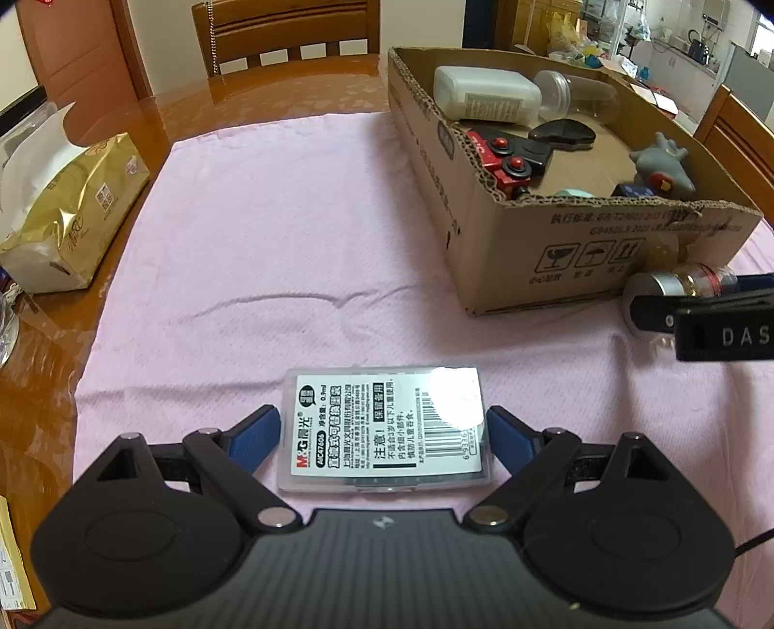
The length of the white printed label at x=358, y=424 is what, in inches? 3.1 inches
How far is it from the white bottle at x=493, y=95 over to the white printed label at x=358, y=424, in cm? 27.3 centimetres
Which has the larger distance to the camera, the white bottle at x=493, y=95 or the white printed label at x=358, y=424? the white bottle
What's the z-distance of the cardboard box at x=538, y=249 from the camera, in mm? 142 millimetres
